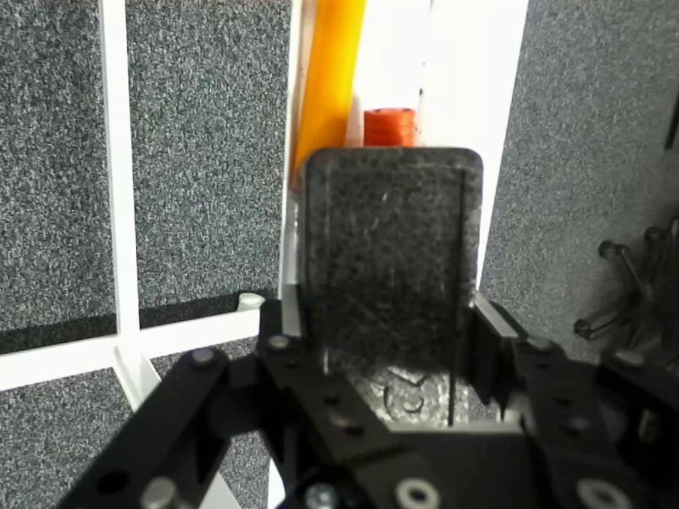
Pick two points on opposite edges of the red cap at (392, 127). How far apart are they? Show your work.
Actual size ≈ 1.9 cm
Endpoints: (363, 127), (416, 127)
Size in the image = 416 - 363 = 53 px
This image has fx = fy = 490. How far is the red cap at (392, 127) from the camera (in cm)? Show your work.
Depth = focal length · actual size / size in the image = 490 · 1.9 / 53 = 17.6 cm
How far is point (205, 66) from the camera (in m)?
0.924
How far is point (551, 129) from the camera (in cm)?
152.1
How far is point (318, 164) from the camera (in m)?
0.139
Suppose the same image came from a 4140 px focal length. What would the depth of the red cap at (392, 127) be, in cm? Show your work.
Depth = focal length · actual size / size in the image = 4140 · 1.9 / 53 = 148.4 cm
